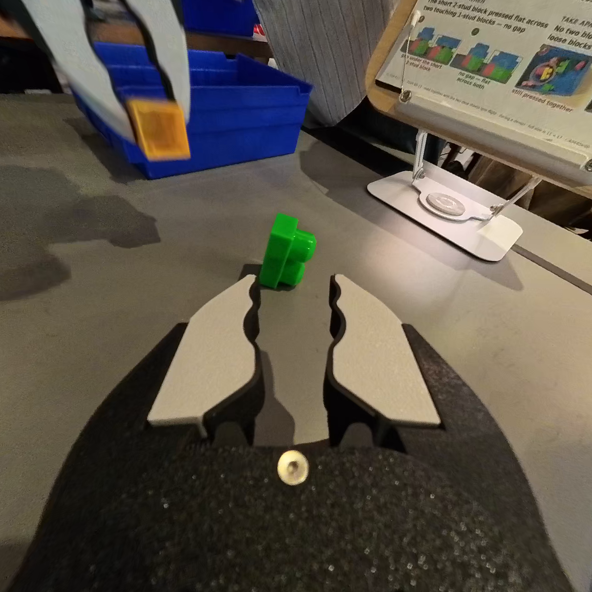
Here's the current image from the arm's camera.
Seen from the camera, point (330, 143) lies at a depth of 0.535 meters.
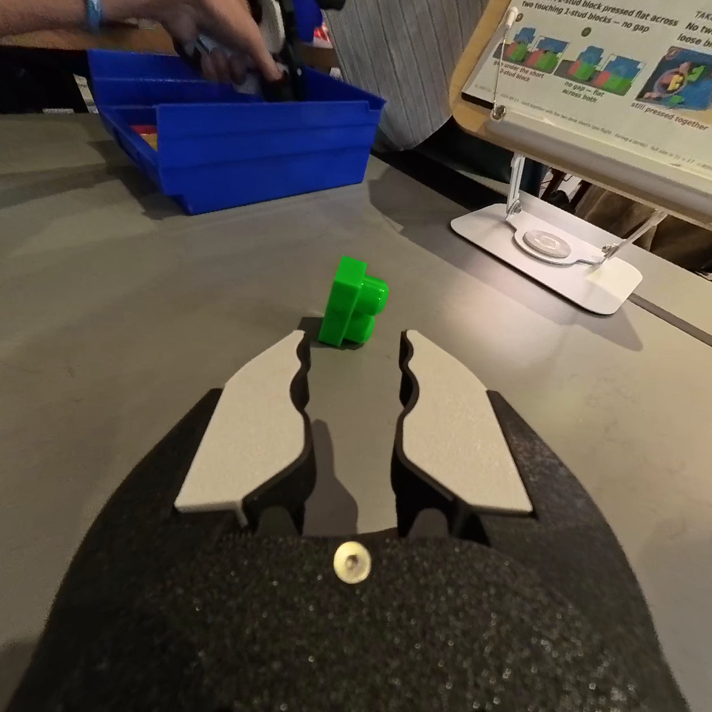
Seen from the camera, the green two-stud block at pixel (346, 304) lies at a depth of 0.210 meters.
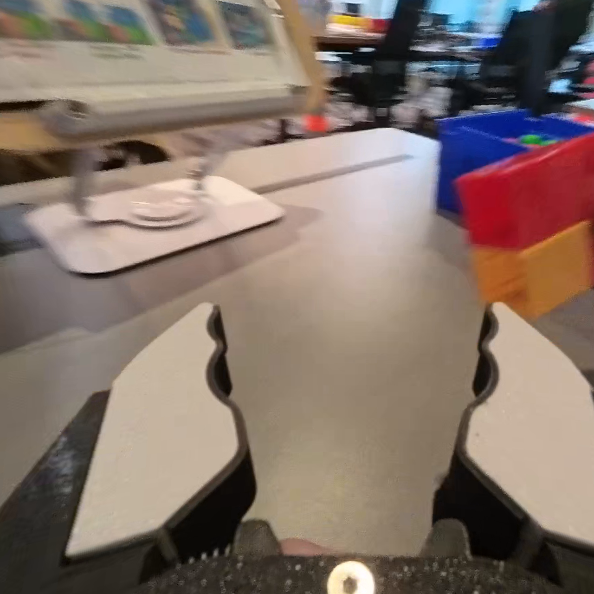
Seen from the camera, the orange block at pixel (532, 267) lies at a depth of 0.140 meters.
